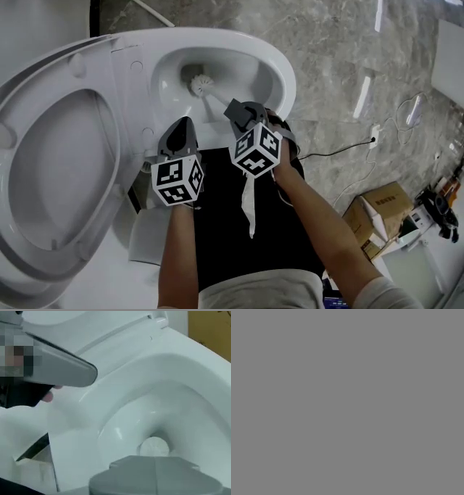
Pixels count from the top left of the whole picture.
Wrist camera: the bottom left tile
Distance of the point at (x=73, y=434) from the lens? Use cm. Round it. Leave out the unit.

25

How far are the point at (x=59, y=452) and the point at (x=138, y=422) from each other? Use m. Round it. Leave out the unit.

0.24

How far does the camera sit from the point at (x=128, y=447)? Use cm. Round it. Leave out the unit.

37

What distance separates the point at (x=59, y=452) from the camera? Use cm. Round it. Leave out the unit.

21

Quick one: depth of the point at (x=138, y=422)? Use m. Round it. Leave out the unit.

0.38

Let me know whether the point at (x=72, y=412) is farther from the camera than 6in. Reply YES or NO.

YES

